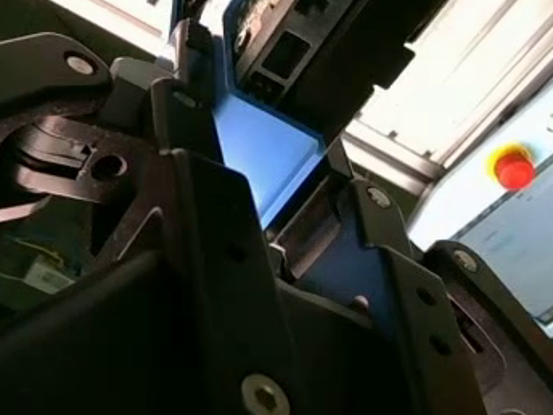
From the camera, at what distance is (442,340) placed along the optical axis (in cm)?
9.6

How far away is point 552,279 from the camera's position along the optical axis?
0.65 m

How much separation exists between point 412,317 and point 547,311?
62.7 centimetres

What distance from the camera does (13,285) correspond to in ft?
5.65

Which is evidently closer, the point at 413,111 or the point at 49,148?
the point at 49,148

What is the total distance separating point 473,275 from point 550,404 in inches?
1.02

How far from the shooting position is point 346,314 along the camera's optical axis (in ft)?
0.33

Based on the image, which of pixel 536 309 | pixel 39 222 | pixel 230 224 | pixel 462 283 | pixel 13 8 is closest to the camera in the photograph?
pixel 230 224

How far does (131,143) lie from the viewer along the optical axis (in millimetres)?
109

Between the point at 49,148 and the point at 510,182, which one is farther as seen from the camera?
the point at 510,182

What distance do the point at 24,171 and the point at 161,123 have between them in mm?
24

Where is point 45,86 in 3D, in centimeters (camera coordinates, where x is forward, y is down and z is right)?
(9.5, -1.9, -3.6)

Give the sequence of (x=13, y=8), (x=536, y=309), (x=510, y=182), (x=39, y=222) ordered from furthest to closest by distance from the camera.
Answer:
(x=39, y=222) > (x=13, y=8) > (x=536, y=309) > (x=510, y=182)

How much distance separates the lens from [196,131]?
0.11 meters

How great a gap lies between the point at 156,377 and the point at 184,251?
0.02 metres

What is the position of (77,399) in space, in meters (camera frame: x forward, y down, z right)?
(0.064, 0.019, -0.020)

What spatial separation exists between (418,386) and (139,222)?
45 millimetres

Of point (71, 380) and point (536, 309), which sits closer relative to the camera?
point (71, 380)

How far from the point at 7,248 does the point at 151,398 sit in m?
1.73

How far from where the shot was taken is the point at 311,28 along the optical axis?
0.406ft

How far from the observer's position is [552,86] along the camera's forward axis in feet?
1.70

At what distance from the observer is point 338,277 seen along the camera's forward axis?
118 mm

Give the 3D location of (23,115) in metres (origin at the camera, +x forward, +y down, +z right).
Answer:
(0.091, -0.014, -0.038)
